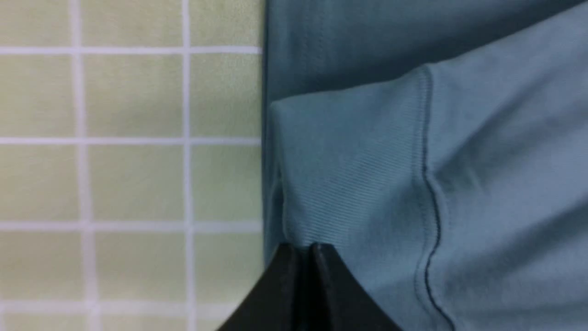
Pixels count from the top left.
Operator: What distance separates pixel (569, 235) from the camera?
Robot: 0.172m
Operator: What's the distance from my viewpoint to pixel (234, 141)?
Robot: 0.178m
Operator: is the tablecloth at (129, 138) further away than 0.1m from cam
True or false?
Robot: true
